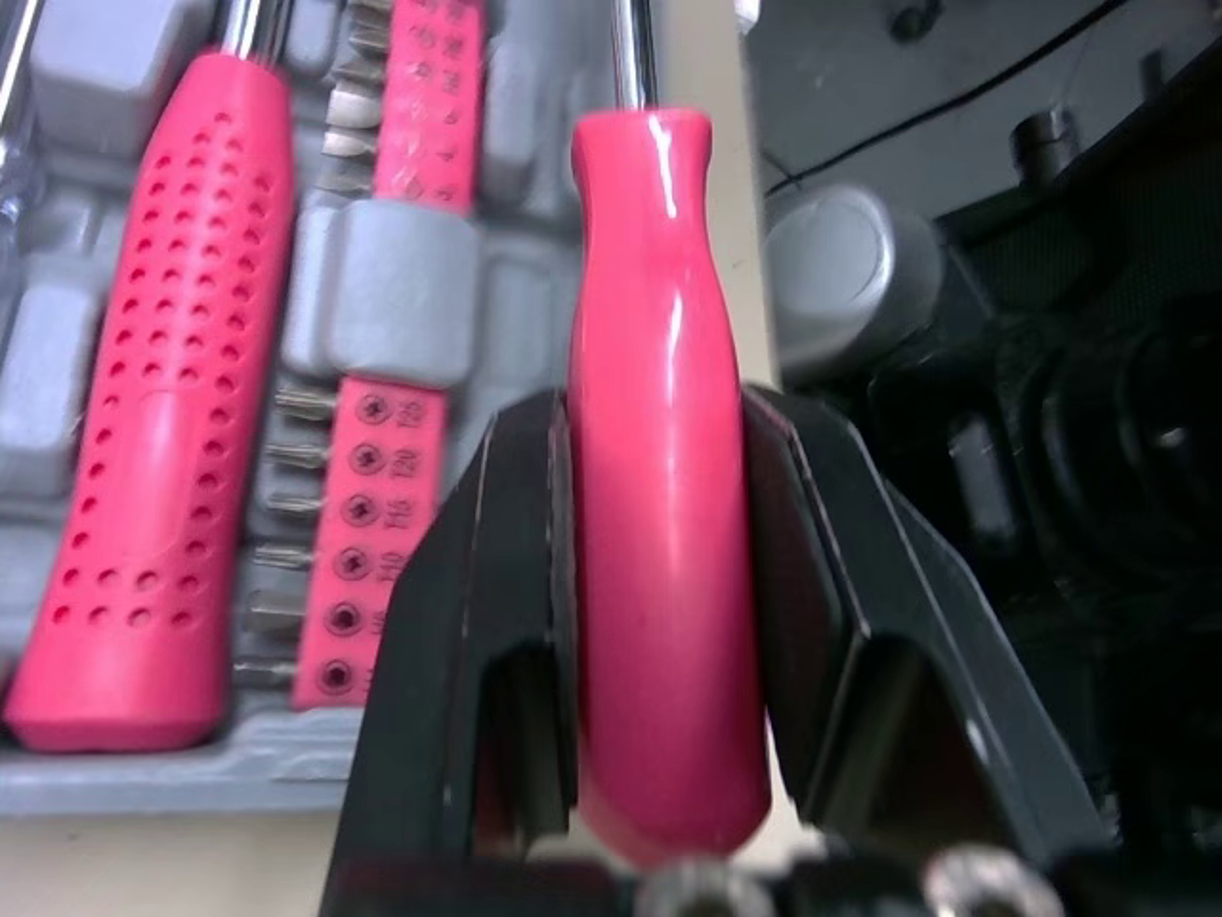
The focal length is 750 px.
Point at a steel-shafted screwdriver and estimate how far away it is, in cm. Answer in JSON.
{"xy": [652, 631], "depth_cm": 7.1}
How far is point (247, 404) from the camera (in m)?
0.10
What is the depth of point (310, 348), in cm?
10.5
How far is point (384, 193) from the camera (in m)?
0.11
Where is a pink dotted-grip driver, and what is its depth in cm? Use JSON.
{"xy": [161, 421], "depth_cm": 9.3}
